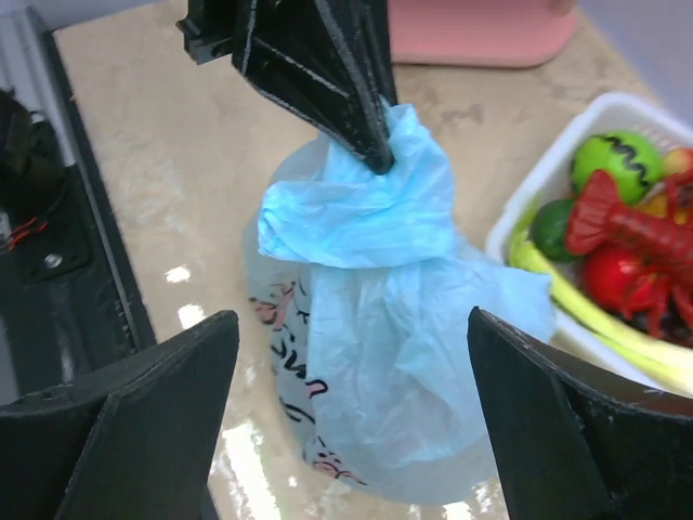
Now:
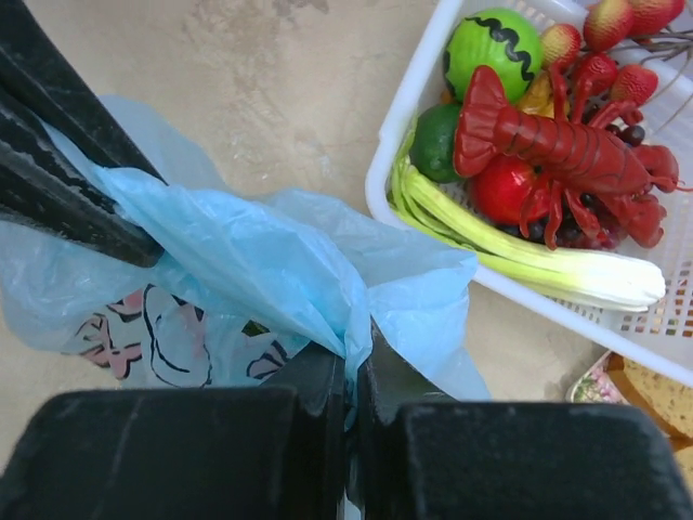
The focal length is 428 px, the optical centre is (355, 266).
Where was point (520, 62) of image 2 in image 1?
[636, 171]
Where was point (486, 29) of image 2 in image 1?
[608, 145]
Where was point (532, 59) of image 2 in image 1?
[648, 170]
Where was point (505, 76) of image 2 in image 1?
[620, 180]
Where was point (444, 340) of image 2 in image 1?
[521, 320]
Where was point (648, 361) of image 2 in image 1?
out of view
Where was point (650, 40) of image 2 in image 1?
out of view
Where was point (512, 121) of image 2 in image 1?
[622, 214]
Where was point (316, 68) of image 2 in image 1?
[464, 161]
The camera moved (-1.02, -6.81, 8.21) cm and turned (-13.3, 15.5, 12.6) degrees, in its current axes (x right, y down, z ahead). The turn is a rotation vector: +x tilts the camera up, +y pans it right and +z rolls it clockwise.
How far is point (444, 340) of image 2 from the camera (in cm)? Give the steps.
Match in image 1: (521, 320)
Lens distortion: small
Without the rotation = (521, 320) rotated by (13.3, -15.5, -12.6) degrees = (395, 197)
Disparity in y = 197 - 340 = -143 px
Pixels from centre = 197 - 266 = -69 px
Depth = (focal length * move down - pixels from centre * move ahead) / disparity = (428 * (-6.81) - (-69) * 8.21) / (-143) = (-2914.68 - (-566.49)) / (-143) = -2348.19 / (-143) = 16.4 cm
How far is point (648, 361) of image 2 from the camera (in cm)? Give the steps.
Match in image 1: out of view, so can't triangulate
Depth by eye ~ 33.2 cm
